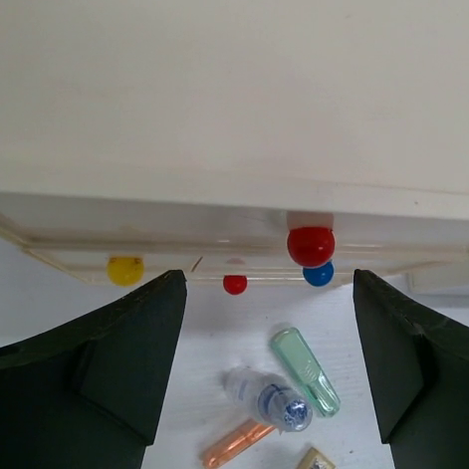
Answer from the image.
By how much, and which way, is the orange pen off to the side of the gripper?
1.8 cm to the left.
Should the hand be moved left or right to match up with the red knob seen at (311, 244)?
Right.
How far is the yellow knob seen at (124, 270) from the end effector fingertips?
9.4 cm.
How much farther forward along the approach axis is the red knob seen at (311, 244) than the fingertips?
1.1 cm.
